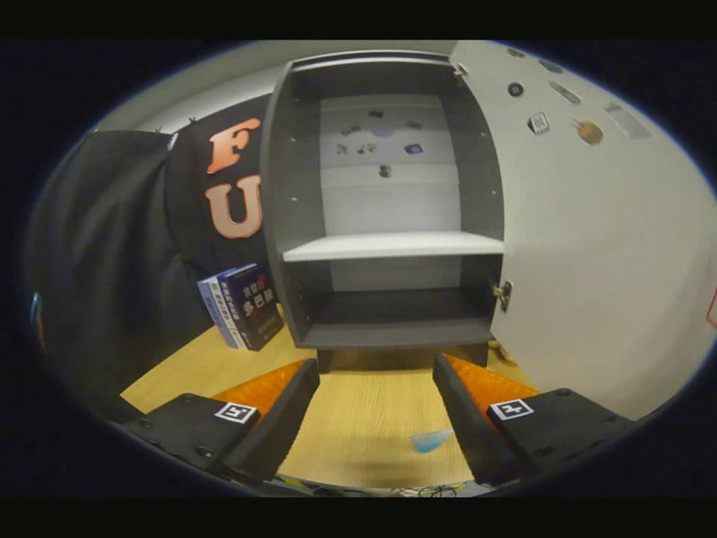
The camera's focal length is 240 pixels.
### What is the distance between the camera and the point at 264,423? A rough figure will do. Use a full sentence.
The camera is separated from the point at 264,423 by 7 cm.

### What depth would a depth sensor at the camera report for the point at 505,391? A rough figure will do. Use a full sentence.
By my estimate, the point at 505,391 is 8 cm from the camera.

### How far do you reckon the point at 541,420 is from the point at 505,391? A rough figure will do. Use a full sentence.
The distance of the point at 541,420 from the point at 505,391 is about 3 cm.

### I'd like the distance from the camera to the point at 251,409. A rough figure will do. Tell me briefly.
The camera depth at the point at 251,409 is 7 cm.

